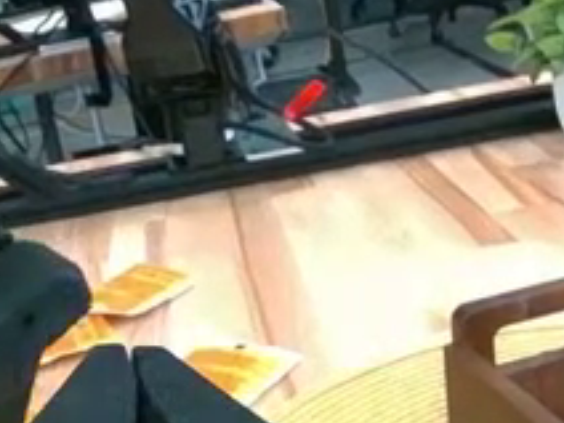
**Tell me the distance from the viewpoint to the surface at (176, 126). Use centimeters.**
~76cm

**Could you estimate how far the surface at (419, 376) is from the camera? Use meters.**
~0.45m

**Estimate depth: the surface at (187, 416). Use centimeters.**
~8cm

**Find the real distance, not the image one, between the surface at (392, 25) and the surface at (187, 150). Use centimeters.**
~403cm

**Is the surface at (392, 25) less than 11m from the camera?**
Yes

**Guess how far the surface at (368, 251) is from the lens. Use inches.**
~24in

